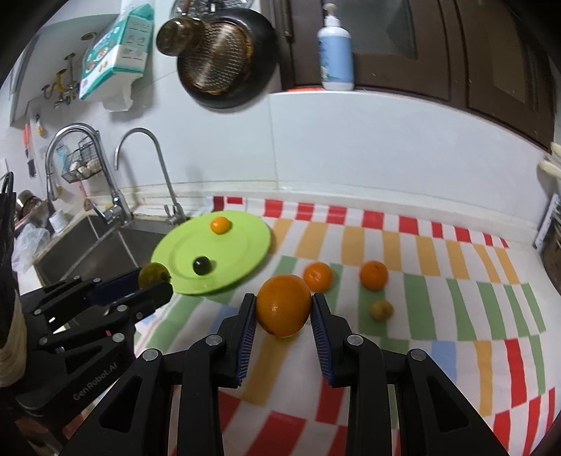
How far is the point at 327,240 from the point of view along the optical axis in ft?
1.213

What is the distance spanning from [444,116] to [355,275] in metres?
0.330

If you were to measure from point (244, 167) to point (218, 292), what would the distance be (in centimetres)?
27.9

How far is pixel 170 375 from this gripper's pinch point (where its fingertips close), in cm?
8.3

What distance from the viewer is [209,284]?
289mm

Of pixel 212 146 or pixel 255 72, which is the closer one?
pixel 255 72

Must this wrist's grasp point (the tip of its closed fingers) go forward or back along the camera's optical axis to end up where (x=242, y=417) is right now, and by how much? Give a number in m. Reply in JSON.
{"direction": "forward", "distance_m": 0.028}

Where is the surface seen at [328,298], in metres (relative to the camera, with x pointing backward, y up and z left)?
(-0.273, -0.075, -0.059)

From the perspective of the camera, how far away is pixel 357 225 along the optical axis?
0.398 metres

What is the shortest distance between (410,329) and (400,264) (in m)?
0.117

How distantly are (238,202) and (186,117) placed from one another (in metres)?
0.243

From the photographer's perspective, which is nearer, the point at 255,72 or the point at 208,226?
the point at 255,72

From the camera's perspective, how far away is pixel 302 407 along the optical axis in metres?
0.164

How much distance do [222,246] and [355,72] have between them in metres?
0.429

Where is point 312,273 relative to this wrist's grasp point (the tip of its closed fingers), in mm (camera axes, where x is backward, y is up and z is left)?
(-142, -4, -35)

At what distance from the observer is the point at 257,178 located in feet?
1.498

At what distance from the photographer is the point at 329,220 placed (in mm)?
417

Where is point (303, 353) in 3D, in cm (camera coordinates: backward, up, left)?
(-21.4, -12.3, -2.2)

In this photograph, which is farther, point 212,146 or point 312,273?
point 212,146

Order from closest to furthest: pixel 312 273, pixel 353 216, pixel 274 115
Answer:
pixel 312 273, pixel 274 115, pixel 353 216

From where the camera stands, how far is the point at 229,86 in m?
0.305

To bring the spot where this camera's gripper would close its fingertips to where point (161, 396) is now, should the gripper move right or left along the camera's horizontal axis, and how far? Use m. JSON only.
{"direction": "left", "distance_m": 0.041}

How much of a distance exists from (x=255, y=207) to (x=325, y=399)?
391 mm

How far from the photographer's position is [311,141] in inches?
14.72

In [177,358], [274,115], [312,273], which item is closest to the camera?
[177,358]

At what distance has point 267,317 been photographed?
103 millimetres

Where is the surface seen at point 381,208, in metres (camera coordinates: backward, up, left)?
(-0.394, 0.065, -0.193)
